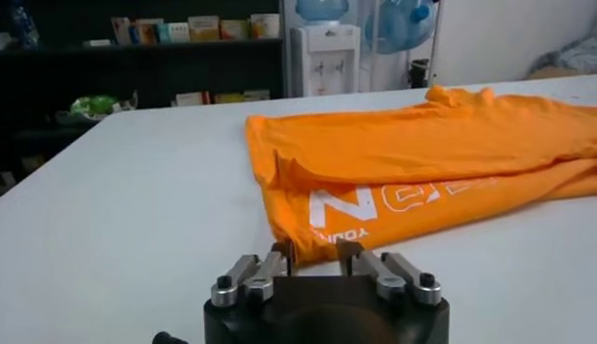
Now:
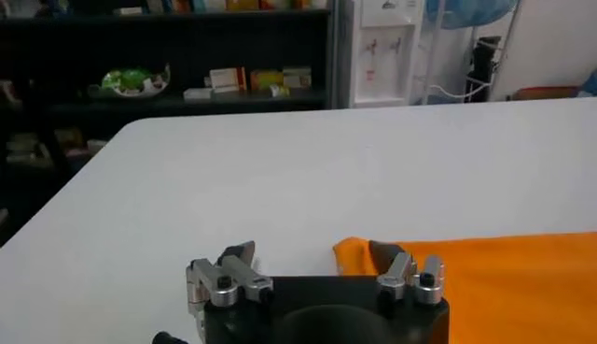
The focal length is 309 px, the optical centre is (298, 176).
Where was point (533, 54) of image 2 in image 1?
[458, 74]
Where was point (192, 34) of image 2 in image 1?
[158, 63]
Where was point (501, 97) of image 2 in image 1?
hidden
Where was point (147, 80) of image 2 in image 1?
[116, 104]
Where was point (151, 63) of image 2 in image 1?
[119, 91]
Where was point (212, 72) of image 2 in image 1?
[178, 96]
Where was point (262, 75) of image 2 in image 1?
[225, 97]
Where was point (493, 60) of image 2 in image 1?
[425, 78]
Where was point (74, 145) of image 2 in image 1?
hidden
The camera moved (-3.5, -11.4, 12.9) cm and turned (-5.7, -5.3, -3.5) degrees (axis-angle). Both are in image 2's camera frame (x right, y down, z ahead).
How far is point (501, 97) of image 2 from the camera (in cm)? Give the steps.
In image 1: hidden, so can't triangulate
Depth by eye: about 183.1 cm
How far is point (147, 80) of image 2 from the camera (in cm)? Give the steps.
In image 1: (116, 104)
Lens distortion: small
Corrected for the turn = (116, 104) rotated by (5.7, 5.3, 3.5) degrees = (153, 65)
Shift in y = 65 - 80 = -15 px
Pixels from centre = 65 - 176 = -111 px
Depth = (focal length * move down - pixels from centre * move ahead) / shift = (309 * (-11.4) - (-111) * 12.9) / (-15) = (-3522.6 - (-1431.9)) / (-15) = -2090.7 / (-15) = 139.4 cm
